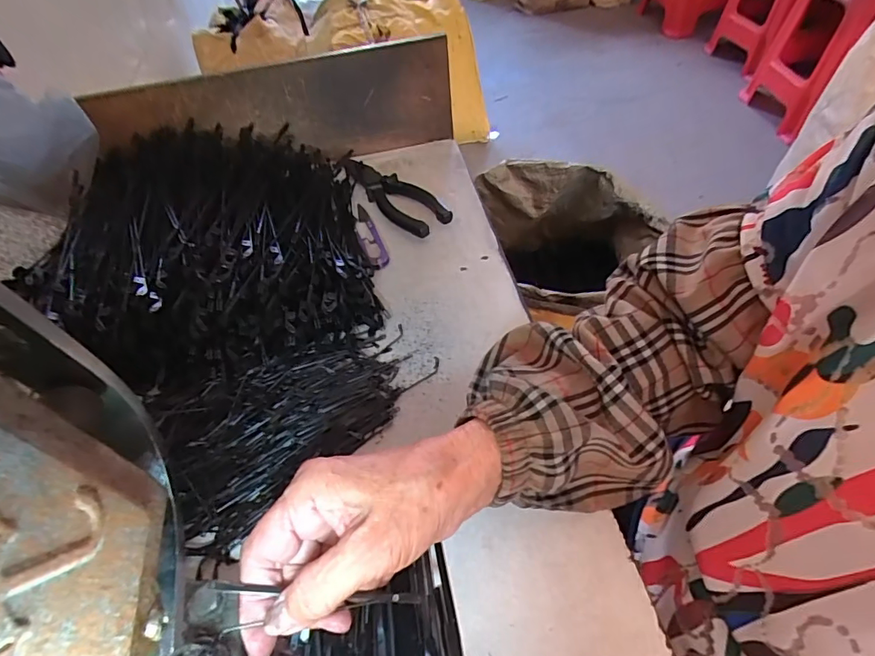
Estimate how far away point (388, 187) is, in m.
0.491
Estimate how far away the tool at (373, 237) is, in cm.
47.0
